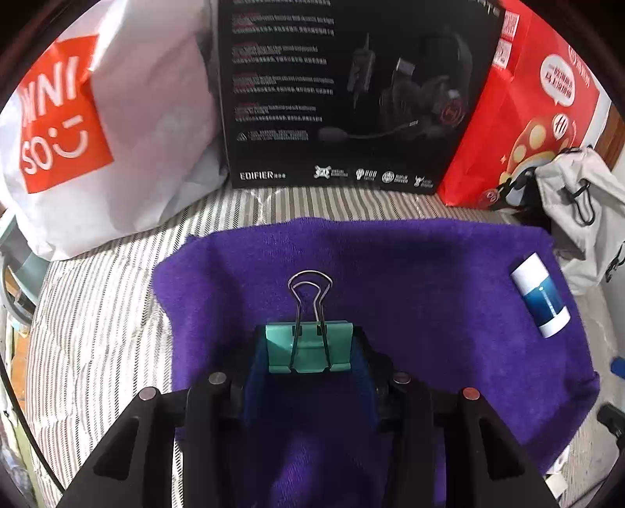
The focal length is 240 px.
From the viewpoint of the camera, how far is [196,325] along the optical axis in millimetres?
102

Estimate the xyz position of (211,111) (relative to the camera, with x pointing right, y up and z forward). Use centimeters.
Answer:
(-7.1, 11.6, 13.7)

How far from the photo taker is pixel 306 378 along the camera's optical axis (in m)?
0.121

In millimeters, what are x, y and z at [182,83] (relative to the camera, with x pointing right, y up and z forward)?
(-77, 114, 96)

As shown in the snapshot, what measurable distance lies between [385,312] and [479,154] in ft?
0.588

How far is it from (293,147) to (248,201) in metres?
0.061

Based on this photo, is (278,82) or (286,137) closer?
(278,82)

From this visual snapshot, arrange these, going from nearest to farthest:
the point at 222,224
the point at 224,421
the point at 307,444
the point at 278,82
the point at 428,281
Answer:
the point at 224,421 < the point at 307,444 < the point at 278,82 < the point at 428,281 < the point at 222,224

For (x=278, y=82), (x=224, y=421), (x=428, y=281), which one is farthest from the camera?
(x=428, y=281)

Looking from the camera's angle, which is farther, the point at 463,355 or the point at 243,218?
the point at 243,218

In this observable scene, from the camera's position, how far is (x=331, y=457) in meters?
0.098

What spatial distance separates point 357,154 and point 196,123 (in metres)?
0.131

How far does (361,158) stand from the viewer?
0.187 meters

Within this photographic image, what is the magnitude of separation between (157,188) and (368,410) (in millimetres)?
182

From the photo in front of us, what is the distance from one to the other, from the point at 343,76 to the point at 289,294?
0.501ft

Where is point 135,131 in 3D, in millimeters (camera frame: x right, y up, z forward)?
(-98, 79, 92)

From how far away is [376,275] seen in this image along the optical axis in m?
0.154

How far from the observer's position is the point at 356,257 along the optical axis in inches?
5.81

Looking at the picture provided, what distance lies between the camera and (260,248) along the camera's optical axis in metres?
0.132

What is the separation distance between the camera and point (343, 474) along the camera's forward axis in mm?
92

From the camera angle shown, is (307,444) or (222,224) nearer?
(307,444)

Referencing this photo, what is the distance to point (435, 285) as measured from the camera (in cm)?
15.8

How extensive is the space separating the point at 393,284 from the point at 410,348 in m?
0.044

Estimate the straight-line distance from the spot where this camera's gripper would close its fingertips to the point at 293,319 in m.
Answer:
0.013

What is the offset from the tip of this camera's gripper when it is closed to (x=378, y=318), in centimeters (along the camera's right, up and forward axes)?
(4.3, 0.5, 1.2)

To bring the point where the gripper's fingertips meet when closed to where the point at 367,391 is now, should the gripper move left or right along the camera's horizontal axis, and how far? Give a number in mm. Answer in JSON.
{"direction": "right", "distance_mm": 22}

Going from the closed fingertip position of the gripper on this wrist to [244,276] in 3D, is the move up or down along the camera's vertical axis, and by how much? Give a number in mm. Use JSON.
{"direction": "up", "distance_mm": 32}
